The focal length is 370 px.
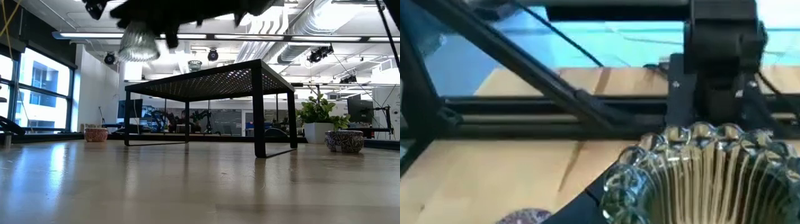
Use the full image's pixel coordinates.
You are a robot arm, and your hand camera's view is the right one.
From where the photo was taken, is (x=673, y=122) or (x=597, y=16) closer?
(x=673, y=122)

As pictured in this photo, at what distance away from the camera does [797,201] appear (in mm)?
65

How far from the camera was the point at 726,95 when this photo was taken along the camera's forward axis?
39.2cm

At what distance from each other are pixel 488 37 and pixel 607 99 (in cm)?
17.0

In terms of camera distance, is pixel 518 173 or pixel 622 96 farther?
pixel 622 96

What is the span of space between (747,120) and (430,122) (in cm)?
37.7

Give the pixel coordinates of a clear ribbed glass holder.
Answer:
(710, 190)

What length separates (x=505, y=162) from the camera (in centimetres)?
44.5

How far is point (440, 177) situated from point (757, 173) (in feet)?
1.378

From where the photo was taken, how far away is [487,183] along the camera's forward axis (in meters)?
0.422

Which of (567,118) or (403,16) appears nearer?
(403,16)

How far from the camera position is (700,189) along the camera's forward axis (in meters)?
0.087

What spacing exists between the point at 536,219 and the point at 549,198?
0.071 m

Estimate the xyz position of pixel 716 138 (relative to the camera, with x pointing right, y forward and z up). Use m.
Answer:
(0.028, 0.087, -0.006)

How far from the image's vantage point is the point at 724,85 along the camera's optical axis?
38.5 cm

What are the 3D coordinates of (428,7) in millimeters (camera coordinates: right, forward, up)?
(-165, 386, 103)

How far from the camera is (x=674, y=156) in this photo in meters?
0.087

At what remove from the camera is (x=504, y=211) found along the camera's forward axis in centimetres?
38.7
